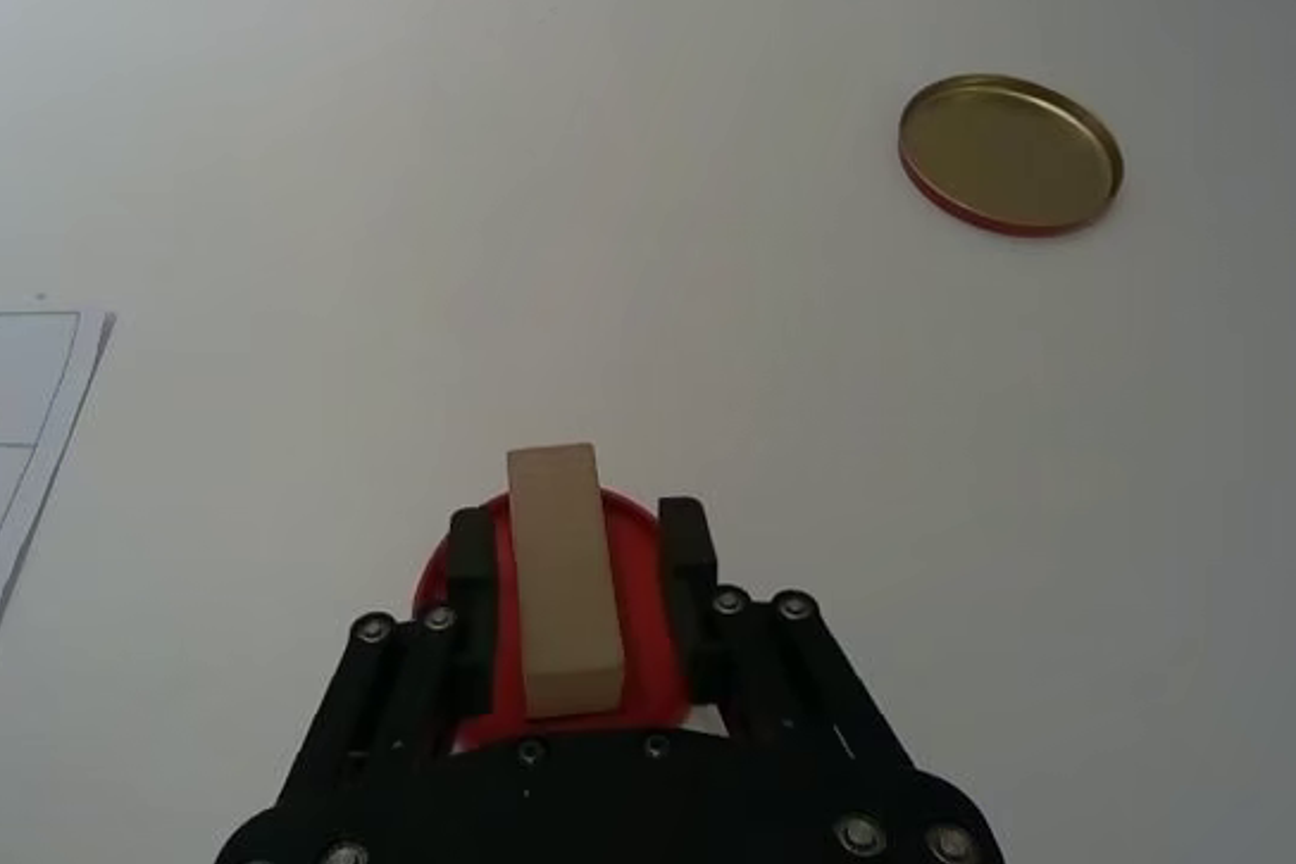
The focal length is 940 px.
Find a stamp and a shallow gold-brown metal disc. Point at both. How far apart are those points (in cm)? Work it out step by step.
Stamp: at (561, 577), depth ≈ 16.2 cm
Shallow gold-brown metal disc: at (1011, 155), depth ≈ 27.3 cm
Difference across the image ≈ 16.0 cm
Depth difference = 27.3 - 16.2 = 11.1 cm
Straight-line distance = sqrt(difference across the image^2 + depth difference^2) = sqrt(16.0^2 + 11.1^2) = 19.5 cm
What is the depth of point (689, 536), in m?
0.159
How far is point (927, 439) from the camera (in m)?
0.229
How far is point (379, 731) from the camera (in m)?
0.129
